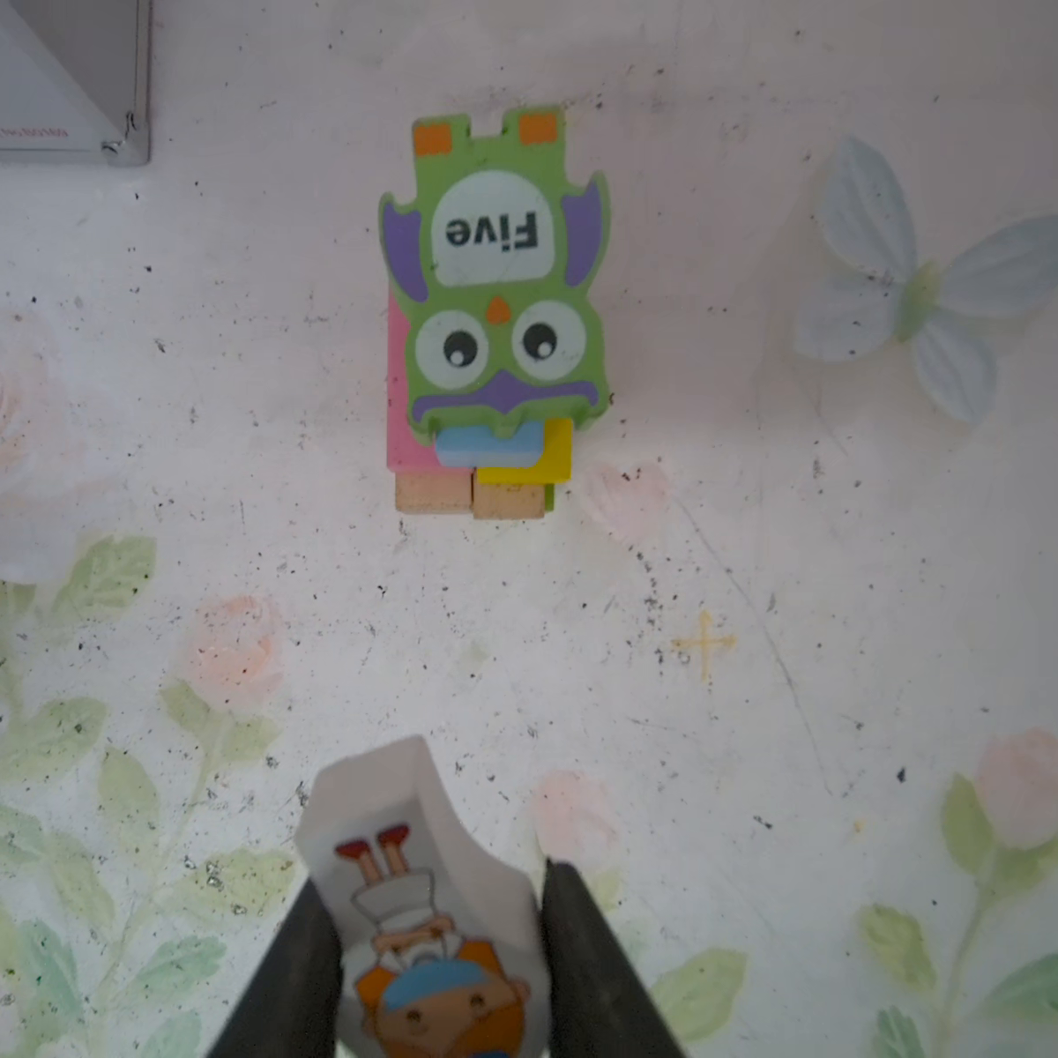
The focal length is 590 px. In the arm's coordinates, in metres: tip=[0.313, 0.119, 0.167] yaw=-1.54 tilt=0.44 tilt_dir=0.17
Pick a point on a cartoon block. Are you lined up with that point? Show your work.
Cartoon block: pixel (498, 236)
Where the gripper would land: (437, 899)
Error right in the picture: about 0.012 m
Error up in the picture: about 0.120 m
Picture right, in the arm's axes = (cos(yaw), sin(yaw)) = (cos(-1.54), sin(-1.54)) = (0.031, -1.000)
Picture up, in the arm's axes = (-sin(yaw), cos(yaw)) = (1.000, 0.031)
Move = error right * picture right + error up * picture up = 0.012 * (0.031, -1.000) + 0.120 * (1.000, 0.031) = (0.120, -0.008) m
New position = tip + move = (0.313, 0.119) + (0.120, -0.008) = (0.433, 0.111) m
Distance to move = sqrt(0.120^2 + (-0.008)^2) = 0.120 m
Lined up (within 0.02 m)? 0.120 >= 0.02, so no
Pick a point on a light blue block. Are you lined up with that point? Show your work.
Light blue block: pixel (469, 446)
Where the gripper would land: (437, 899)
Error right in the picture: about 0.004 m
Error up in the picture: about 0.077 m
Picture right, in the arm's axes = (cos(yaw), sin(yaw)) = (cos(-1.54), sin(-1.54)) = (0.031, -1.000)
Picture up, in the arm's axes = (-sin(yaw), cos(yaw)) = (1.000, 0.031)
Move = error right * picture right + error up * picture up = 0.004 * (0.031, -1.000) + 0.077 * (1.000, 0.031) = (0.077, -0.002) m
New position = tip + move = (0.313, 0.119) + (0.077, -0.002) = (0.390, 0.117) m
Distance to move = sqrt(0.077^2 + (-0.002)^2) = 0.077 m
Lined up (within 0.02 m)? 0.077 >= 0.02, so no
